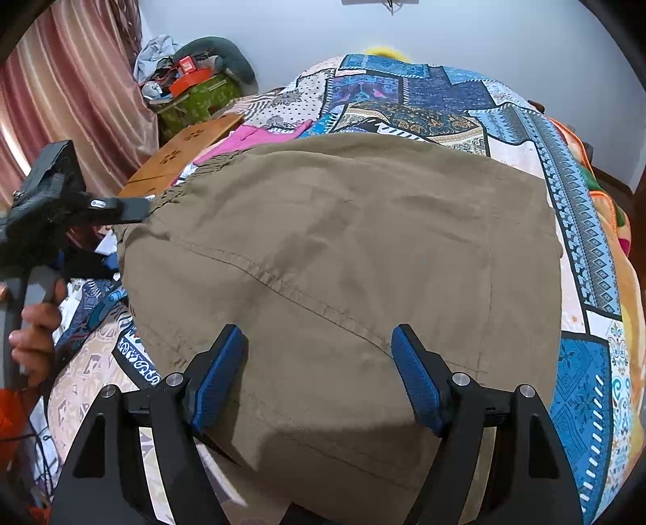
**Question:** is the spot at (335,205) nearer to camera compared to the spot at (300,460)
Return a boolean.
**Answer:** False

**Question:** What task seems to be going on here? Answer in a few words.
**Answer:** folding clothes on a bed

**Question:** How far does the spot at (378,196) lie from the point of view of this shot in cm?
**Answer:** 18.0 centimetres.

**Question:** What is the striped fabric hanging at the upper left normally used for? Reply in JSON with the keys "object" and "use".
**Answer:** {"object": "curtain", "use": "covering a window to block light and give privacy"}

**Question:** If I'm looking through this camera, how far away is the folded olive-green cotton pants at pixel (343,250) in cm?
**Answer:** 15.0 centimetres.

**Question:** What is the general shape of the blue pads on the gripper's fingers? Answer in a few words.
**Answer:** long and rectangular

